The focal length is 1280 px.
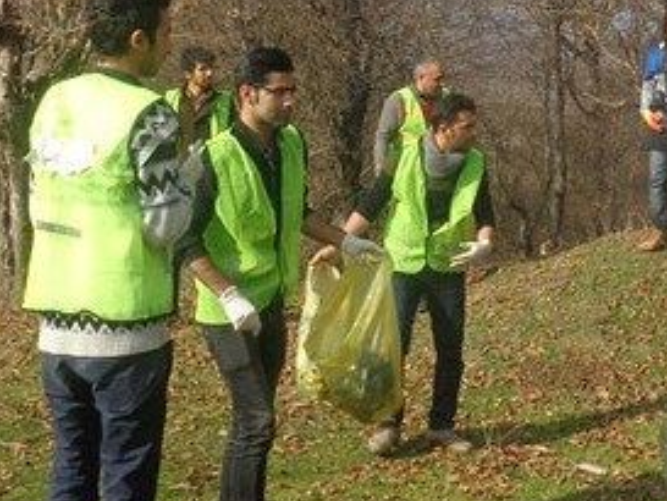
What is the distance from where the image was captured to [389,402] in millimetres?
5663

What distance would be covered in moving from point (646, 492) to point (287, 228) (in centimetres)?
222

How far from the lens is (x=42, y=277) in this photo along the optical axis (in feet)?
12.6

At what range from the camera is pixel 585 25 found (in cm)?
2610

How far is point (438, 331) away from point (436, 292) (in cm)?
22

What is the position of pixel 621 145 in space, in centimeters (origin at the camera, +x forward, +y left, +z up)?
(3217, -739, 269)

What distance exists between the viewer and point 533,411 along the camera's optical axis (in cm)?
753

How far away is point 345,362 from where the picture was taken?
5.48 meters

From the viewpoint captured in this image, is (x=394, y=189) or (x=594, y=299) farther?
(x=594, y=299)

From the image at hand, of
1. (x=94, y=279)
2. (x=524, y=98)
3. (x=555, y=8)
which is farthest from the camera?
(x=524, y=98)

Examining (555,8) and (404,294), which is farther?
(555,8)

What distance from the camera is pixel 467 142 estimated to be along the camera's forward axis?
6267 millimetres

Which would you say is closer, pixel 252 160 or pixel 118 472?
pixel 118 472

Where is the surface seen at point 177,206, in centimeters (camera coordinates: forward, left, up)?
(377, 45, 13)

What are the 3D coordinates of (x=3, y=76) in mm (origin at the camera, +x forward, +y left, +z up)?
(10575, 2657, 1411)

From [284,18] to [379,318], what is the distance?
646 inches

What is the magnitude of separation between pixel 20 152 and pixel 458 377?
4961 mm

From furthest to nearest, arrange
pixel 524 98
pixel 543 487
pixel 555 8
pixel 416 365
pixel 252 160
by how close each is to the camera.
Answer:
pixel 524 98 → pixel 555 8 → pixel 416 365 → pixel 543 487 → pixel 252 160

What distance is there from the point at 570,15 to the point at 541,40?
3.44 meters

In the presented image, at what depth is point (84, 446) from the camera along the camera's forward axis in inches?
154

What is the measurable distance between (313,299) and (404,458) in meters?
1.49

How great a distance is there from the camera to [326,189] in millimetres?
21785

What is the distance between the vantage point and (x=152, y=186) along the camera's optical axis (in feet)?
12.2
